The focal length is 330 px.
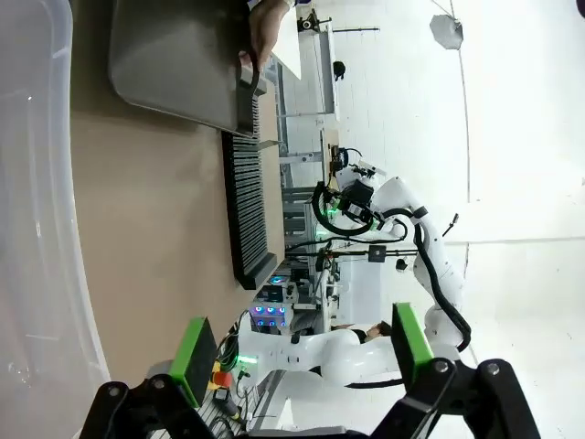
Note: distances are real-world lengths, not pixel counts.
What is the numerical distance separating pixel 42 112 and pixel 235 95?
0.447 metres

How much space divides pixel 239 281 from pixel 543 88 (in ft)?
15.549

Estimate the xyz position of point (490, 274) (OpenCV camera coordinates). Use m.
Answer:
(2.872, 0.734, 4.187)

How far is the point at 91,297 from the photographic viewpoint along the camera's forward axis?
312 millimetres

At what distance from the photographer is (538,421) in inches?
89.56

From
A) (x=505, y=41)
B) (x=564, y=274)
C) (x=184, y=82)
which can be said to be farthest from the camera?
(x=564, y=274)

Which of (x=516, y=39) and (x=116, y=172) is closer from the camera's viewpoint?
(x=116, y=172)

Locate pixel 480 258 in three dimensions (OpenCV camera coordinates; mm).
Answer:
(2666, 484, 4175)

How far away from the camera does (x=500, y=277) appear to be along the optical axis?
4149mm

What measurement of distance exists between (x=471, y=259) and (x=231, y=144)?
4.482 meters

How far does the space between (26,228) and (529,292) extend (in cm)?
550.5

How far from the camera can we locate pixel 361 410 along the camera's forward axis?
10.415 ft

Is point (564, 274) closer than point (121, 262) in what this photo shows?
No

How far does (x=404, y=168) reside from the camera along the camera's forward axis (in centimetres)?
412.8

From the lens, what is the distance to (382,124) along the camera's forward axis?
402.7 centimetres

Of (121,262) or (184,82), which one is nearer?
(121,262)

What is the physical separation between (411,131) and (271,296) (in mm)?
2725

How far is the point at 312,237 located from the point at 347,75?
2434 millimetres

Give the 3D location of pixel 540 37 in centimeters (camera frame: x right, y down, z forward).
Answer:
(337.3, -254.4, 305.1)

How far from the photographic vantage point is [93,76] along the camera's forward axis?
30.5 centimetres

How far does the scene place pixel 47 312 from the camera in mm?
204

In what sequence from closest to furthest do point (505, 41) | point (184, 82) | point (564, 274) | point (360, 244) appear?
point (184, 82)
point (360, 244)
point (505, 41)
point (564, 274)

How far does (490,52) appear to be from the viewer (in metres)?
3.362
